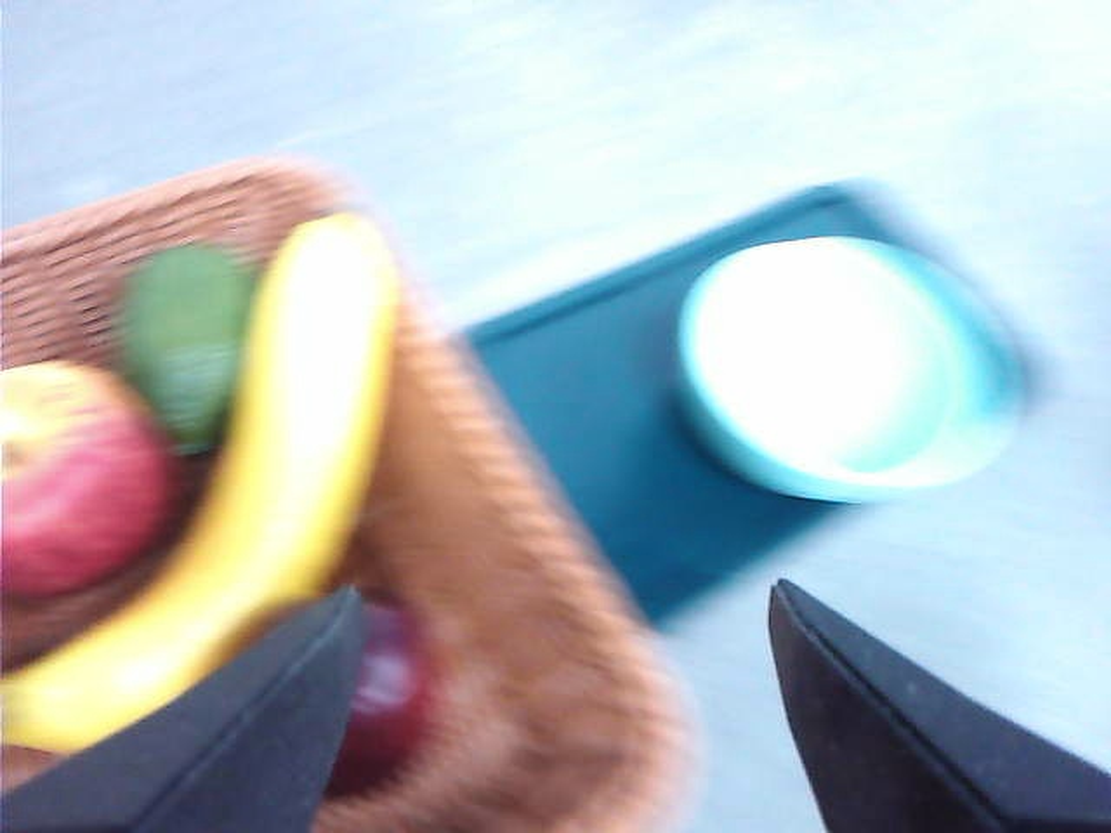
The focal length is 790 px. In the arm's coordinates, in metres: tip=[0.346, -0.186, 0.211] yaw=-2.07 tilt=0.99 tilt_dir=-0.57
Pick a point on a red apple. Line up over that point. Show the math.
Red apple: at (87, 452)
Going straight down, the gripper lands at: (525, 798)
Gap right in the picture ≈ -0.137 m
Gap up in the picture ≈ 0.084 m
Picture right, in the arm's axes = (cos(yaw), sin(yaw)) = (cos(-2.07), sin(-2.07)) = (-0.479, -0.878)
Picture up, in the arm's axes = (-sin(yaw), cos(yaw)) = (0.878, -0.479)
Move = gap right * picture right + gap up * picture up = -0.137 * (-0.479, -0.878) + 0.084 * (0.878, -0.479) = (0.139, 0.080) m
Target = tip + move = (0.346, -0.186) + (0.139, 0.080) = (0.485, -0.106) m
Distance to move = sqrt(0.139^2 + 0.080^2) = 0.160 m
Already lined up (within 0.02 m)? 0.160 >= 0.02, so no
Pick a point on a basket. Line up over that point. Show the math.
Basket: at (558, 733)
Going straight down, the gripper lands at: (525, 798)
Gap right in the picture ≈ 0.010 m
Gap up in the picture ≈ 0.021 m
Picture right, in the arm's axes = (cos(yaw), sin(yaw)) = (cos(-2.07), sin(-2.07)) = (-0.479, -0.878)
Picture up, in the arm's axes = (-sin(yaw), cos(yaw)) = (0.878, -0.479)
Move = gap right * picture right + gap up * picture up = 0.010 * (-0.479, -0.878) + 0.021 * (0.878, -0.479) = (0.014, -0.019) m
Target = tip + move = (0.346, -0.186) + (0.014, -0.019) = (0.360, -0.205) m
Distance to move = sqrt(0.014^2 + (-0.019)^2) = 0.024 m
Already lined up (within 0.02 m)? 0.024 >= 0.02, so no
